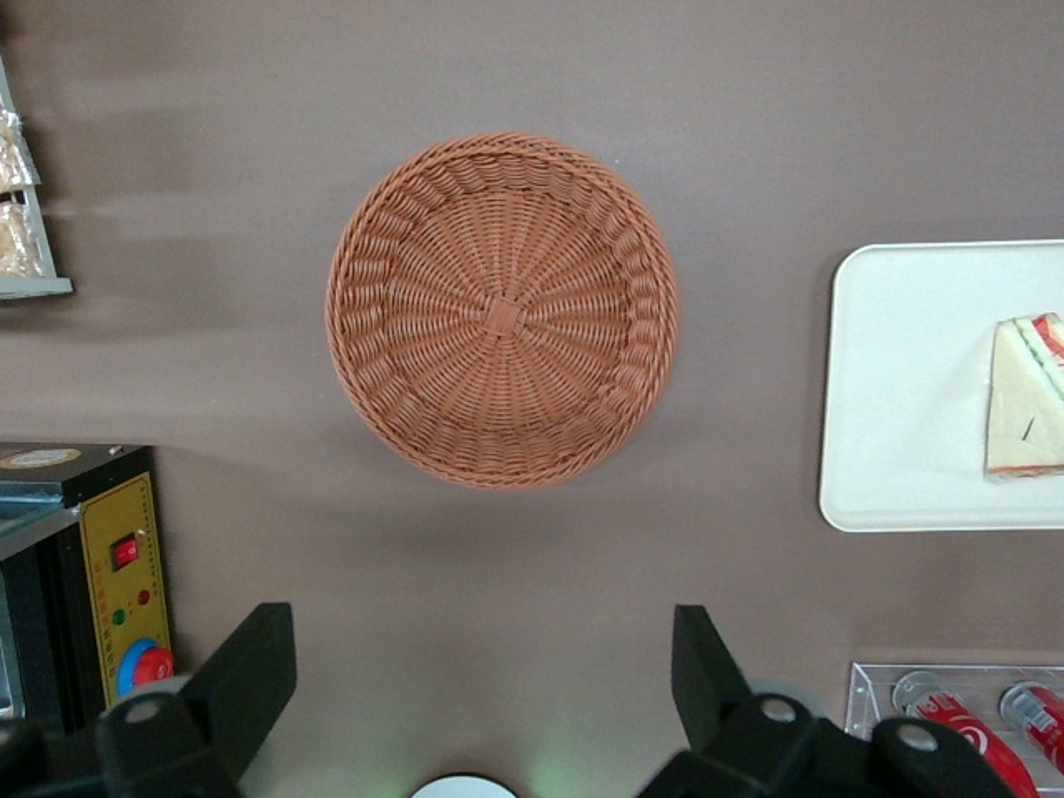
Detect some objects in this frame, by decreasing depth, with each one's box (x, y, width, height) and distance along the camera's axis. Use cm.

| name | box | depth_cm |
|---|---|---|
| clear plastic tray | [845, 663, 219, 133] | 64.4 |
| red soda can | [893, 672, 146, 126] | 63.9 |
| sandwich | [986, 313, 78, 166] | 57.8 |
| white rectangular tray | [820, 241, 244, 291] | 57.4 |
| round wicker basket | [326, 133, 352, 356] | 57.0 |
| black yellow toaster oven | [0, 444, 173, 291] | 53.5 |
| gray rack | [0, 53, 73, 248] | 53.0 |

